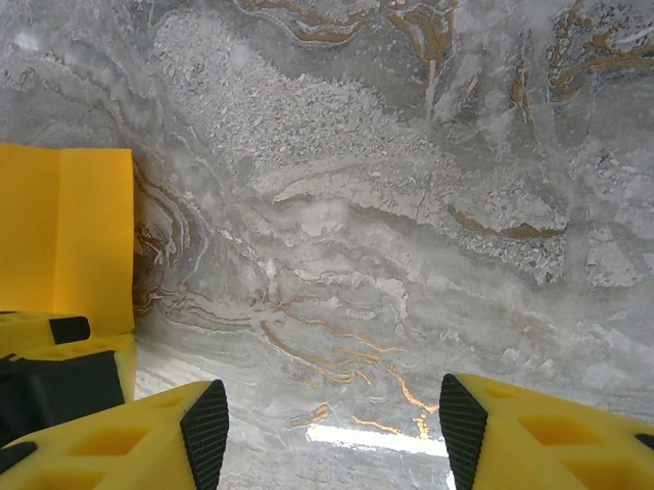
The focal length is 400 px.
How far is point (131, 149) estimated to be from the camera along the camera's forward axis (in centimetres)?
22.9

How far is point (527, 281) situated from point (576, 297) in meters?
0.016

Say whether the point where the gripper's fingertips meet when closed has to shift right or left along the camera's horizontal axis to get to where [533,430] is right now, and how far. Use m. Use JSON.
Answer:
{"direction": "right", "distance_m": 0.036}

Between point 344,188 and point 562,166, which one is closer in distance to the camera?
point 562,166

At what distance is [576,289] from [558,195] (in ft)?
0.107

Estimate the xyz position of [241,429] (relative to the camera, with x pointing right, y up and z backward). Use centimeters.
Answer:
(-4.5, -9.5, -20.5)

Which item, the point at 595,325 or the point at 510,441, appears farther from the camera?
the point at 595,325

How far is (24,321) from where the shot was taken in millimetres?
212

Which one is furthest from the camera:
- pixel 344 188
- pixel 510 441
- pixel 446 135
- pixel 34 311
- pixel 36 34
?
pixel 36 34

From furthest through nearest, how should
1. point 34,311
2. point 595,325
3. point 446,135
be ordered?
1. point 34,311
2. point 446,135
3. point 595,325

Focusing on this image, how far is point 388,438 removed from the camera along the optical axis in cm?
16.7

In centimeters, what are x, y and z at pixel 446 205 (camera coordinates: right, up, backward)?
(4.5, 1.5, -15.3)

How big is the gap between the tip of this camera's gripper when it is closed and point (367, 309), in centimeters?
7.8

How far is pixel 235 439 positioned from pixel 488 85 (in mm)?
202

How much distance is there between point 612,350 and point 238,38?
0.205 metres

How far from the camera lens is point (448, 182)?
15.2 centimetres

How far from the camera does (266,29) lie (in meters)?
0.188

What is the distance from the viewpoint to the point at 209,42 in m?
0.204

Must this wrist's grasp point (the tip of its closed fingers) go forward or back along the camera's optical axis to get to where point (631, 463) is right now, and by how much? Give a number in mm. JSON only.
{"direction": "back", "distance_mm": 37}

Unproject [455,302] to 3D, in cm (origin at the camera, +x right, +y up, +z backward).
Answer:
(4.9, -2.2, -15.3)

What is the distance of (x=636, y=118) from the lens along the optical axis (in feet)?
0.409

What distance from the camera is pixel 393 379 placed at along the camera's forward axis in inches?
6.51

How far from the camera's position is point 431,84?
154mm

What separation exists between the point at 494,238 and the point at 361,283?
5.6 cm

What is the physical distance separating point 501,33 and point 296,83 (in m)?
0.086

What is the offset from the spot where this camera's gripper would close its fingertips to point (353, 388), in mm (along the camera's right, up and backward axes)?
(10, -27, -81)

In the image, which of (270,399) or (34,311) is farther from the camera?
(34,311)
